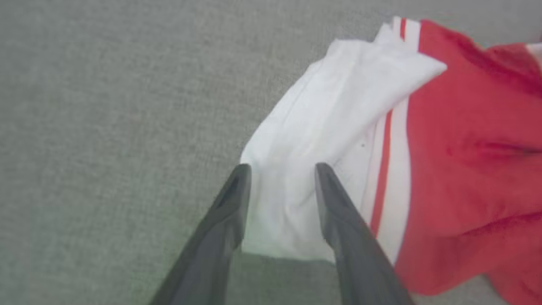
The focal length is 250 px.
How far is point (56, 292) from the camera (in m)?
0.097
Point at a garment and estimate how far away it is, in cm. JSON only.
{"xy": [316, 129], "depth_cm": 11.8}
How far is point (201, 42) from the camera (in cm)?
13.6
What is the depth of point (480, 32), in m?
0.190
